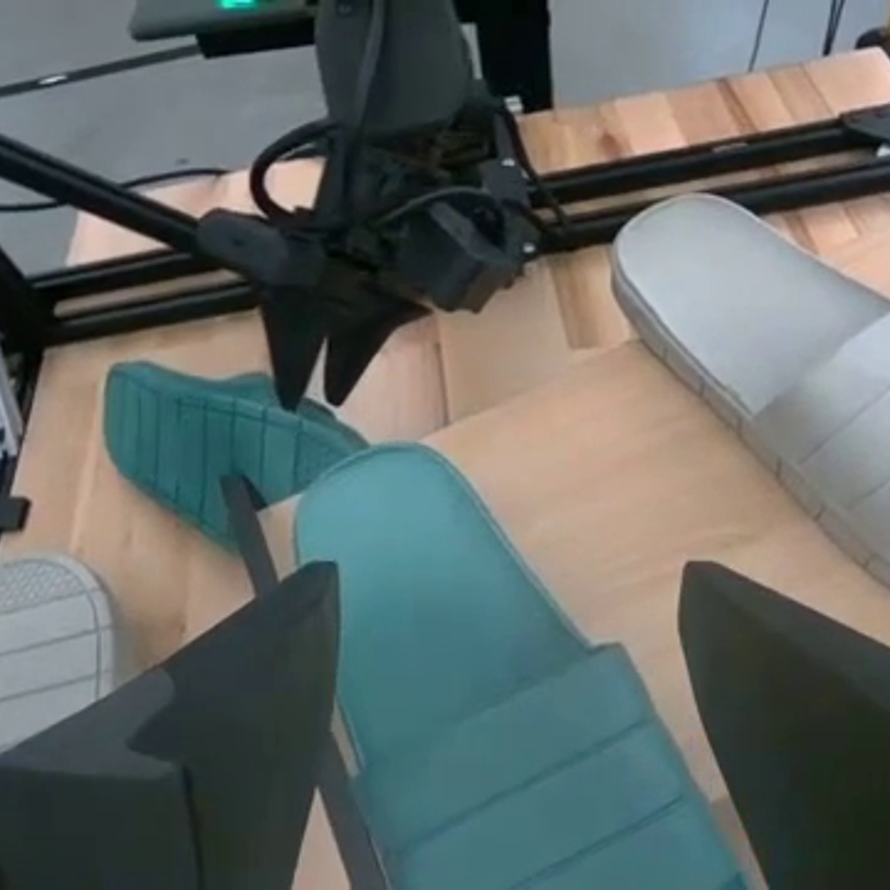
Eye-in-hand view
Where would you grab the teal-green rubber slide sandal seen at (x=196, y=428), its right or left side, to pull it in toward the middle of the image?
right
If the teal slide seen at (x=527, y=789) slides left in the image, does the sideways gap between it and the teal-green rubber slide sandal get smaller?
yes
Towing the teal-green rubber slide sandal and the teal slide away from the lens together, is the teal-green rubber slide sandal the trailing one?
no
Would the camera flash's light be weaker by the time it reached the teal slide than at the teal-green rubber slide sandal?
no
